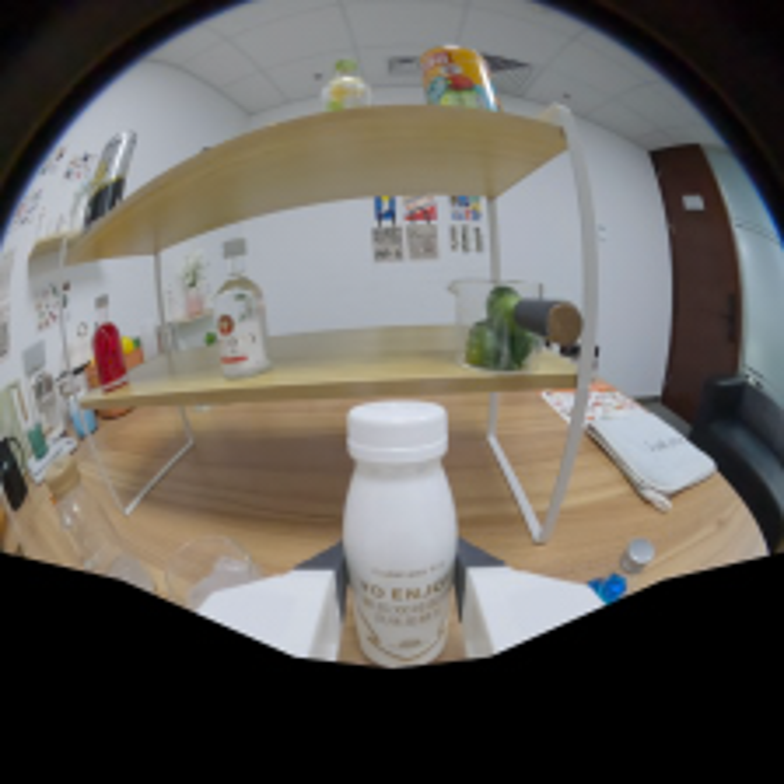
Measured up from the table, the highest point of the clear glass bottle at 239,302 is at 25.1 cm.
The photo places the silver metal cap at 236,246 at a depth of 17.3 cm.
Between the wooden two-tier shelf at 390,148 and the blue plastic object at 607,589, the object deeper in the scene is the wooden two-tier shelf.
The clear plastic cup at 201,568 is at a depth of 15.0 cm.
